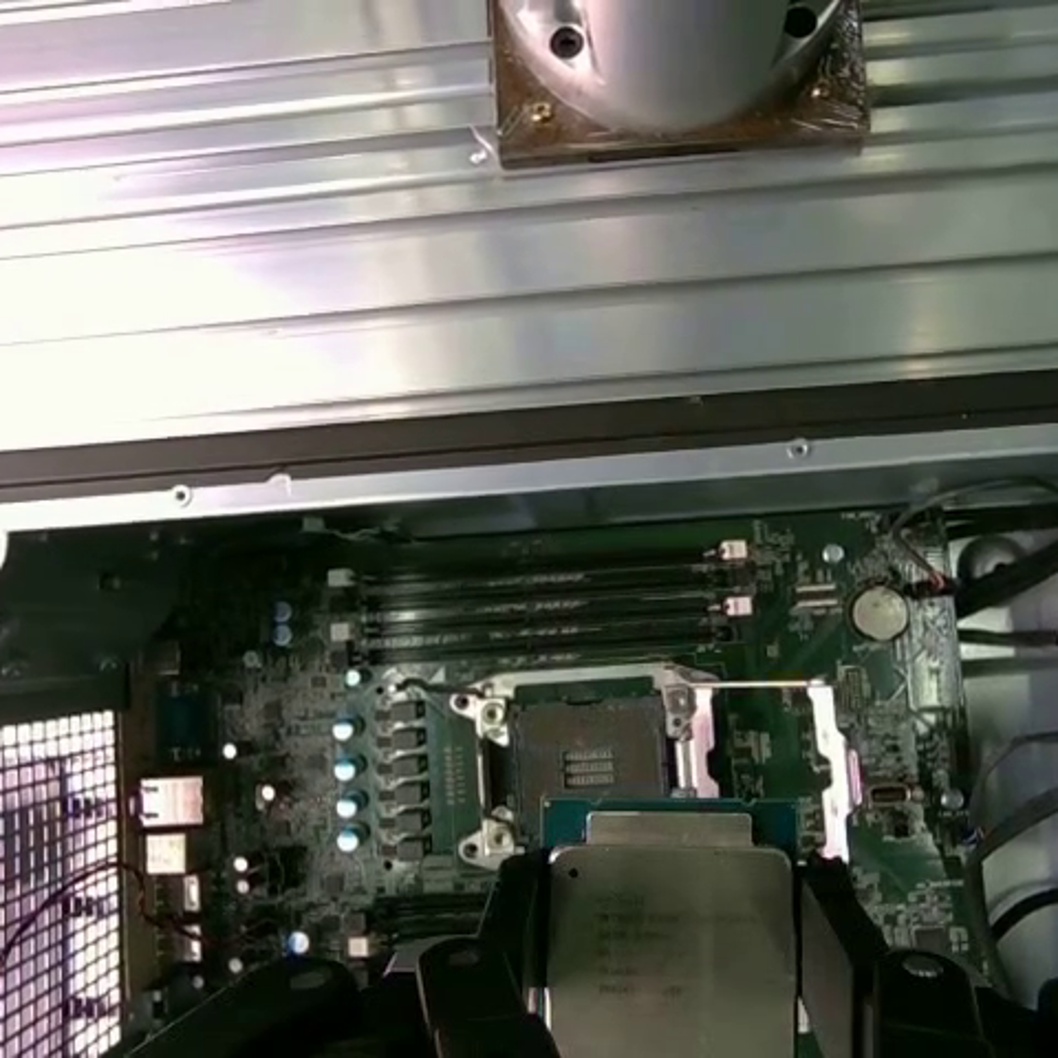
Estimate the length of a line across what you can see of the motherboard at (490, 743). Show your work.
Physical size ~ 30.5 cm
Edge pixels: (157, 749), (964, 736)
Size in the image = sqrt((964 - 157)**2 + (749 - 736)**2) = 807 px
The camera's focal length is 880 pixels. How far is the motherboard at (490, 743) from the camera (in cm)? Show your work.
Distance from the camera = focal length * physical size / size in the image = 880 * 30.5 / 807 = 33.3 cm
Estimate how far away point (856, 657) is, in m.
0.331
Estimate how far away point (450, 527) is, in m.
0.339
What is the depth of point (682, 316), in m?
0.370
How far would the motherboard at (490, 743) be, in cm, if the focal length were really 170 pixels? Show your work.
Distance from the camera = focal length * physical size / size in the image = 170 * 30.5 / 807 = 6.4 cm
